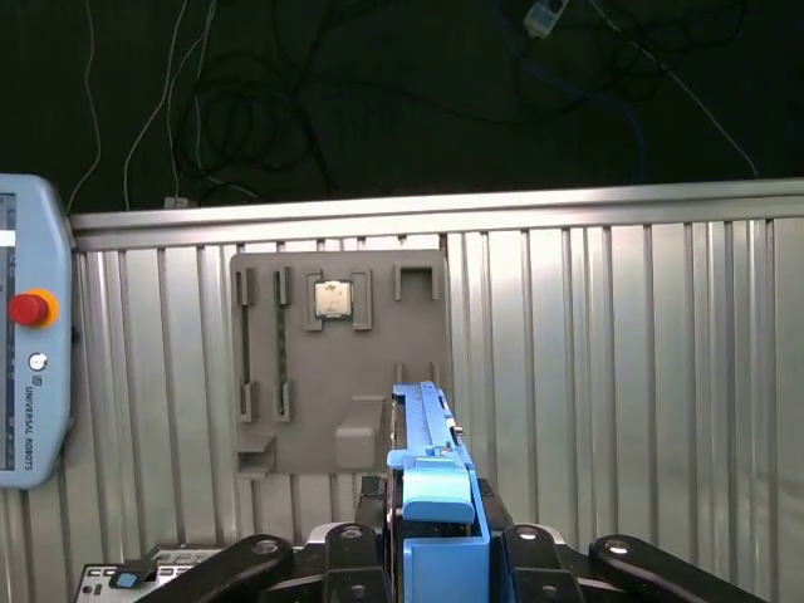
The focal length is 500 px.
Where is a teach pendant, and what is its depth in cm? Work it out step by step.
Position in the image: (25, 339)
Edge pixels: (36, 176), (36, 486)
Span in pixels = 486 − 176 = 310 px
Real span ≈ 29.3 cm
Distance = focal length × real span ÷ span in pixels = 500 × 29.3 ÷ 310 = 47.3 cm
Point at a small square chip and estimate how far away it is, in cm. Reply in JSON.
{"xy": [333, 299], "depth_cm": 47.0}
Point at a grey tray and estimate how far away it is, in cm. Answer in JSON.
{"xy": [377, 364], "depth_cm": 48.5}
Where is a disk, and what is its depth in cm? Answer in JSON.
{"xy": [421, 440], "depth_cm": 16.9}
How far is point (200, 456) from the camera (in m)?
0.50
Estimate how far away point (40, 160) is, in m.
1.34
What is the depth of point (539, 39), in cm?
129.0
